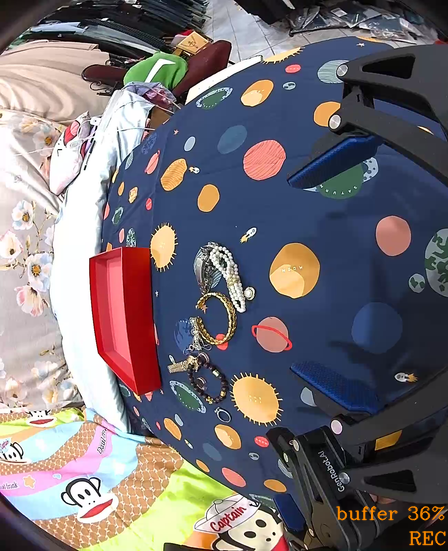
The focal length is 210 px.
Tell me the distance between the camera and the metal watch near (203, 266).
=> 22.7 cm.
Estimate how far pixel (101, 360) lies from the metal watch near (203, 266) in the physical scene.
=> 45.8 cm.
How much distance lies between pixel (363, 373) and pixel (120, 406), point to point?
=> 59.2 cm.
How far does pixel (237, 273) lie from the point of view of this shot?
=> 21.6 cm.
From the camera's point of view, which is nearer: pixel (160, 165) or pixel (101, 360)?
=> Pixel (160, 165).
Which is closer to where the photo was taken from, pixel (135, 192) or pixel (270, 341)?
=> Pixel (270, 341).
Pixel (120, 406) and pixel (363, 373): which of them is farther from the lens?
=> Pixel (120, 406).
